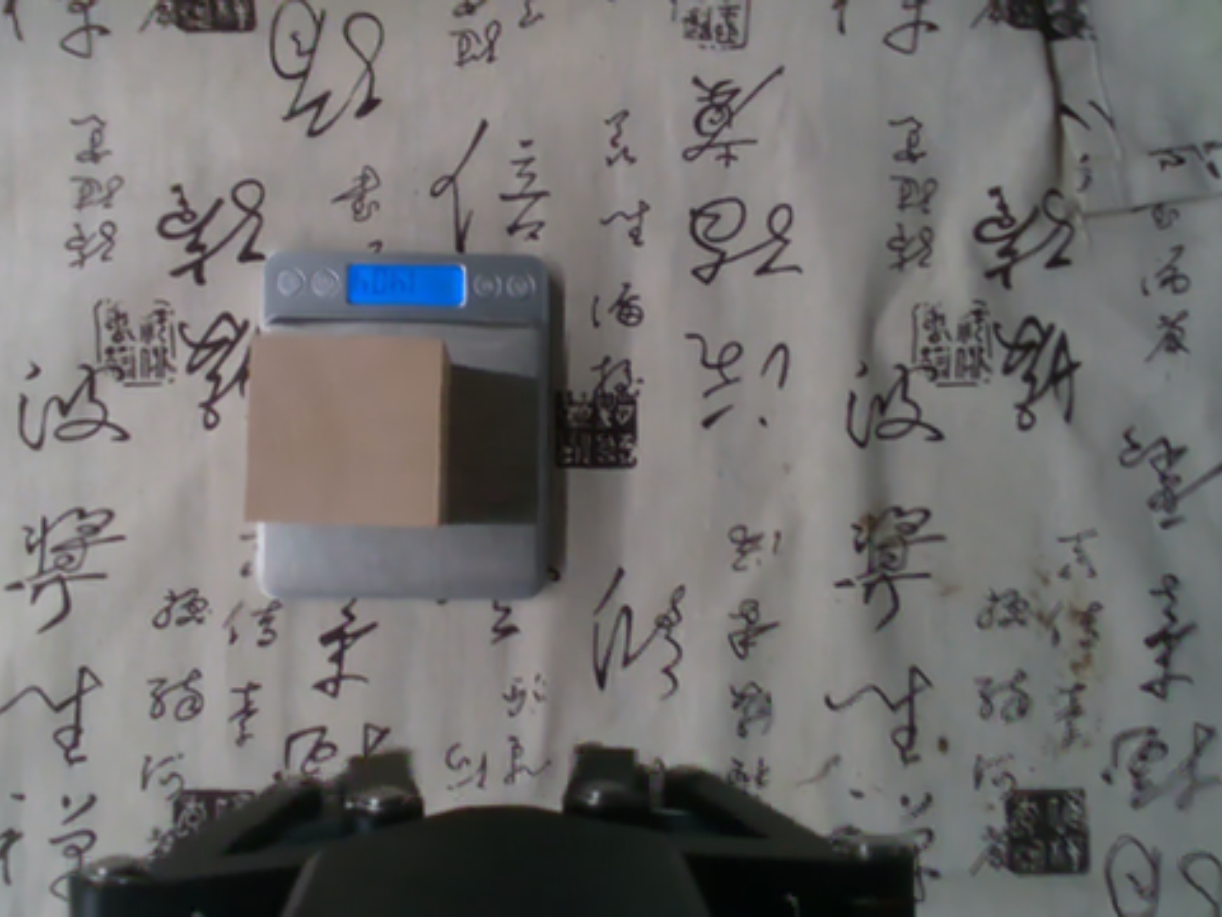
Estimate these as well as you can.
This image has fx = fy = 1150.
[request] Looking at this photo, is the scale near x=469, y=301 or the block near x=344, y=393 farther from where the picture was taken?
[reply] Of the scale near x=469, y=301 and the block near x=344, y=393, the one farther from the camera is the scale.
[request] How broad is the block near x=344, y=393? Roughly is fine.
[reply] Edge to edge, the block near x=344, y=393 spans 6 cm.
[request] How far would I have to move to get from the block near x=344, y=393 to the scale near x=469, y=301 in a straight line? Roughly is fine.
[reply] The straight-line distance between the block near x=344, y=393 and the scale near x=469, y=301 is 8 cm.
